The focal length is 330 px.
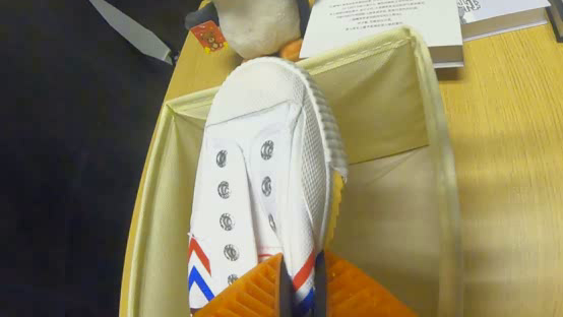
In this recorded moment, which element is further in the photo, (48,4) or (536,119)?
(48,4)

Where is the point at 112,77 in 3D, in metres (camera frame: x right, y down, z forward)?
(-0.463, -0.238, 0.797)

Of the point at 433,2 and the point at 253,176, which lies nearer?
the point at 253,176

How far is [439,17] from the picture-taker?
0.869 ft

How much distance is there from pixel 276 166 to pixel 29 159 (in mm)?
752

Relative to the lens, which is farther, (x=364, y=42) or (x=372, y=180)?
(x=372, y=180)

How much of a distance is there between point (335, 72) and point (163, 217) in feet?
0.557

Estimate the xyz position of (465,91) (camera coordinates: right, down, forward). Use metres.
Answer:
(0.190, -0.075, 0.300)

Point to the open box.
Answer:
[445,194]

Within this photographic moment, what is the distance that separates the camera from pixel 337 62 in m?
0.185

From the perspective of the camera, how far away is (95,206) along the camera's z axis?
2.480ft

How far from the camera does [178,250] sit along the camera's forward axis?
23.8 cm

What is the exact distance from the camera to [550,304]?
0.193 m

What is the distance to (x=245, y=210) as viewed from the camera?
0.148m

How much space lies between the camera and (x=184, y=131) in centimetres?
26.8

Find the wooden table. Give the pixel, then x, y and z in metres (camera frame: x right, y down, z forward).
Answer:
[557,153], at (0.253, 0.003, 0.231)

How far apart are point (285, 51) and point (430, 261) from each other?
1.101ft

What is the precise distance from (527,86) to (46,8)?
974 millimetres

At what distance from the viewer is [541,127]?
246 millimetres
